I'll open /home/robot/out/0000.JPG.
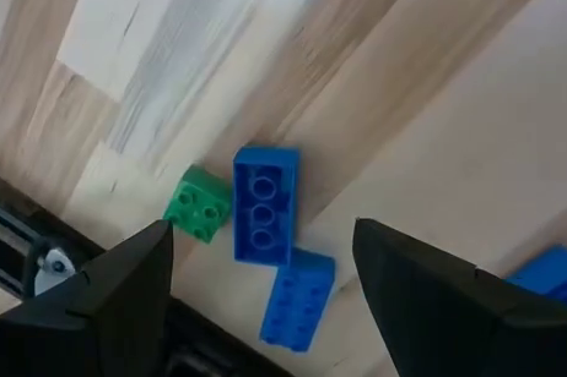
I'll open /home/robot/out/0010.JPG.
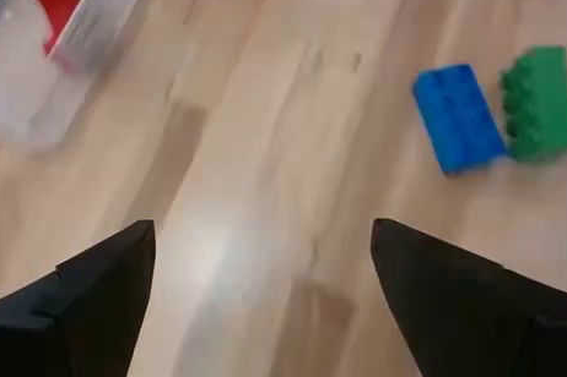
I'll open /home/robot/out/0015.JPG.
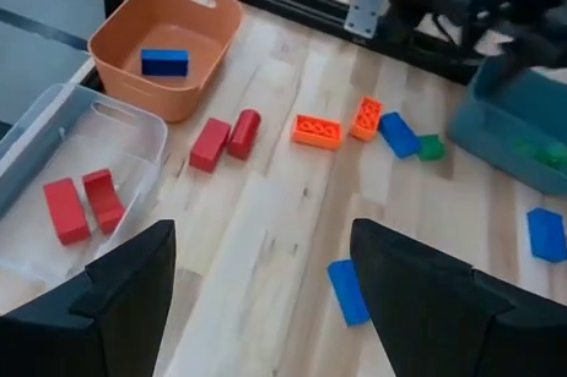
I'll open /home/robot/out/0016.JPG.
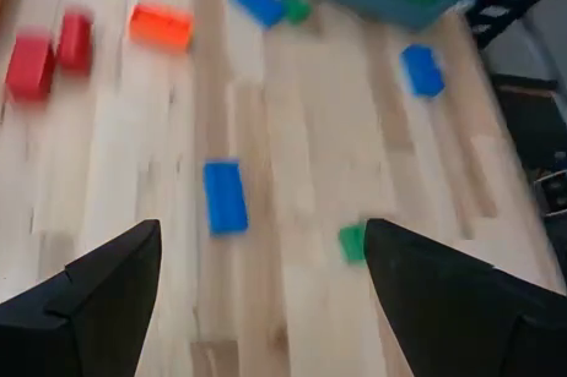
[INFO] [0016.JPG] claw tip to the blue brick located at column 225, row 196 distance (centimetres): 24.5
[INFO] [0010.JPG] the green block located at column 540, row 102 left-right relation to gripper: right
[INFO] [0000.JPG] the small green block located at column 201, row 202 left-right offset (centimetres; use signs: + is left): 2.4
